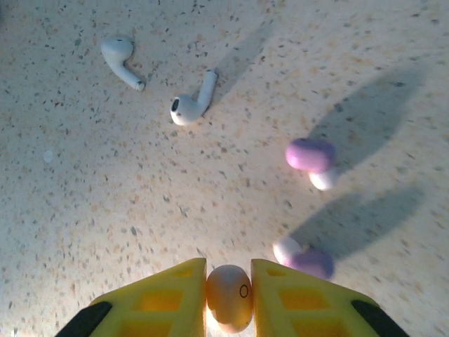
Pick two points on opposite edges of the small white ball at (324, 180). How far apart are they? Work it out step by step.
Real size ≈ 1.1 cm
Endpoints: (312, 183), (337, 177)
Size in the image = √((337 - 312)² + (183 - 177)²) = 26 px
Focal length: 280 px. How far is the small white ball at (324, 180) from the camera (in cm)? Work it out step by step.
Depth = focal length · real size / size in the image = 280 · 1.1 / 26 = 11.8 cm
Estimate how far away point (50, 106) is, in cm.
16.7
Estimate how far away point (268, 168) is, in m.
0.137
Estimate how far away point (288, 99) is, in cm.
13.6
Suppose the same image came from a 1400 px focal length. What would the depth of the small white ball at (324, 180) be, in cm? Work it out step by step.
Depth = focal length · real size / size in the image = 1400 · 1.1 / 26 = 59.2 cm
